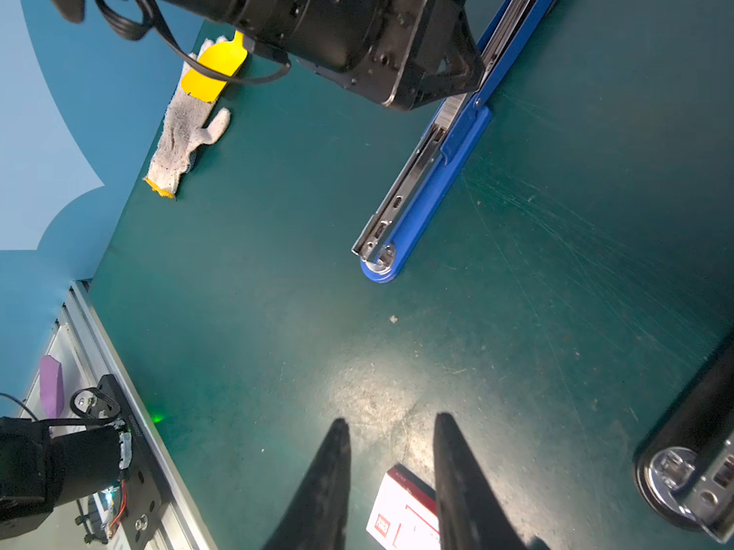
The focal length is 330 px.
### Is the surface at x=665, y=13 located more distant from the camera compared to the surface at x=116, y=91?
no

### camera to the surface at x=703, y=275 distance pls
approx. 0.167 metres

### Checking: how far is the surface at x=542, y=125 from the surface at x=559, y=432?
approx. 0.186 metres

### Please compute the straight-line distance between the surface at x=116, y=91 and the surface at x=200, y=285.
approx. 0.338 metres

